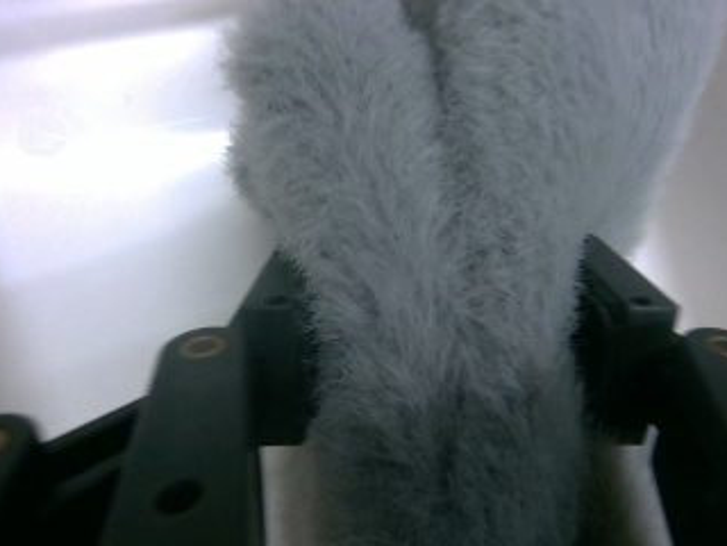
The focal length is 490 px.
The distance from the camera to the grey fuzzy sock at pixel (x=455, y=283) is 80mm.
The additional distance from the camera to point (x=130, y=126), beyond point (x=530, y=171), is 49mm.
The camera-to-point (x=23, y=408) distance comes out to 123mm.
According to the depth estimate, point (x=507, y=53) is 81mm from the camera.
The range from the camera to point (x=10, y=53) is 125mm.
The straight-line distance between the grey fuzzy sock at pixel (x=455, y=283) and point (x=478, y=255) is 6mm.
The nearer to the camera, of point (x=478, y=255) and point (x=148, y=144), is point (x=478, y=255).
